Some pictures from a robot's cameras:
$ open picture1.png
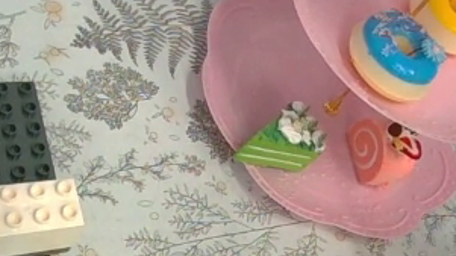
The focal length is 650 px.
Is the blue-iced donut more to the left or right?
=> right
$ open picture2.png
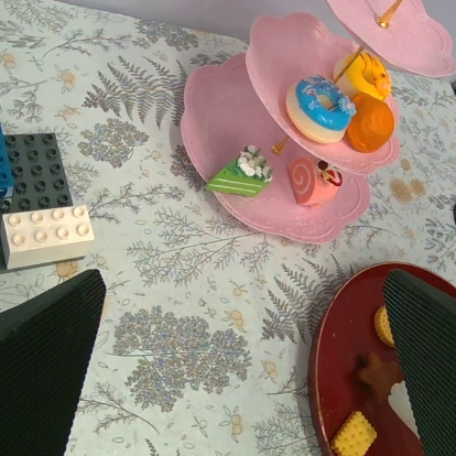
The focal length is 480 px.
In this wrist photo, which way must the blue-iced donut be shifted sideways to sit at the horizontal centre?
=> left
